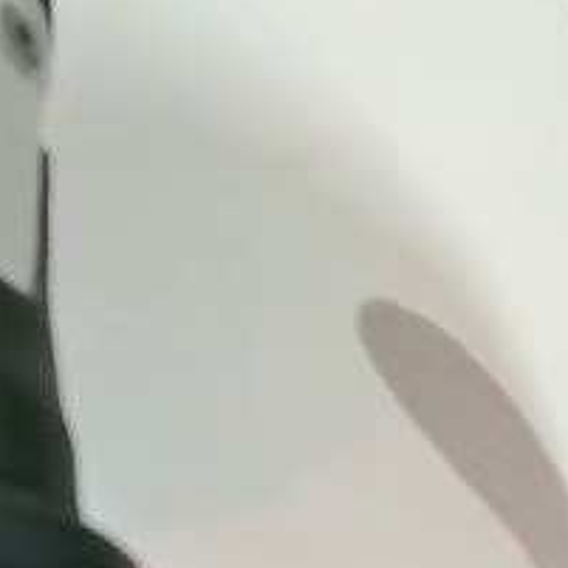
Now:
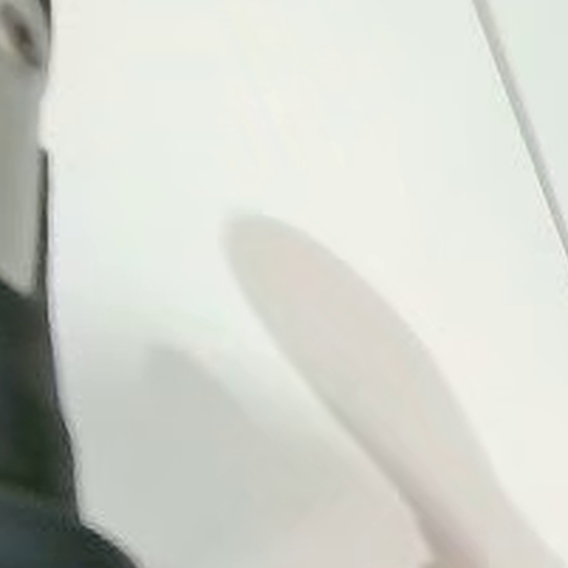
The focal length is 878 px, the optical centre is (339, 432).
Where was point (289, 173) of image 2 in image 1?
[357, 152]
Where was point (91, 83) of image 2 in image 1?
[171, 42]
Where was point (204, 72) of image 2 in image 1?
[284, 44]
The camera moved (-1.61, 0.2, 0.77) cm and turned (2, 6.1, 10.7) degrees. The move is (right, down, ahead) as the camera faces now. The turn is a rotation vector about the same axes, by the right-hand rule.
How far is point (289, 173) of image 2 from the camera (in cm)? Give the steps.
Same point in image 1: (357, 152)
Lens distortion: small
With the camera's turn undone = (357, 152) rotated by (-2, -6.1, -10.7) degrees = (215, 194)
Disparity in x = 215 − 289 = -74 px
Pixels from centre = 215 − 339 = -124 px
Depth = (focal length × move right − pixels from centre × move ahead) / disparity = (878 × (-1.61) − (-124) × 0.77) / (-74) = (-1413.58 − (-95.48)) / (-74) = -1318.1 / (-74) = 17.8 cm
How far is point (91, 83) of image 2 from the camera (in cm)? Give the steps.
Same point in image 1: (171, 42)
Lens distortion: too large to triangulate
Depth ≈ 13.6 cm
